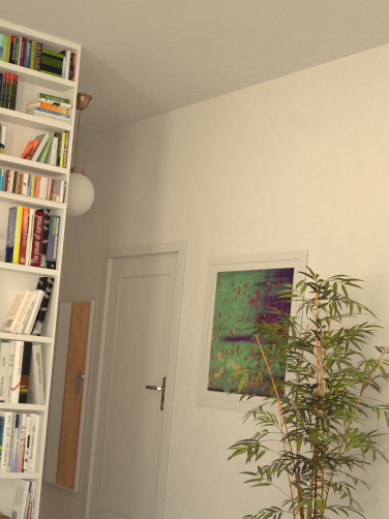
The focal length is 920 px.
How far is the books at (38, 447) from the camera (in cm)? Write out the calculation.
Edge pixels: (41, 414), (38, 472)
Actual span ~ 31.0 cm
Span in pixels = sqrt((41 - 38)**2 + (472 - 414)**2) = 58 px
Depth = focal length * actual span / span in pixels = 920 * 31.0 / 58 = 491.7 cm
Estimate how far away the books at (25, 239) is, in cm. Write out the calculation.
Edge pixels: (27, 207), (23, 264)
Actual span ~ 30.2 cm
Span in pixels = sqrt((27 - 23)**2 + (264 - 207)**2) = 57 px
Depth = focal length * actual span / span in pixels = 920 * 30.2 / 57 = 487.4 cm
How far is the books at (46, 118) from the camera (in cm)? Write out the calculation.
Edge pixels: (26, 112), (71, 124)
Actual span ~ 24.8 cm
Span in pixels = sqrt((71 - 26)**2 + (124 - 112)**2) = 47 px
Depth = focal length * actual span / span in pixels = 920 * 24.8 / 47 = 485.4 cm
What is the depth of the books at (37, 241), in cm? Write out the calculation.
Edge pixels: (40, 209), (35, 266)
Actual span ~ 30.3 cm
Span in pixels = sqrt((40 - 35)**2 + (266 - 209)**2) = 57 px
Depth = focal length * actual span / span in pixels = 920 * 30.3 / 57 = 489.1 cm
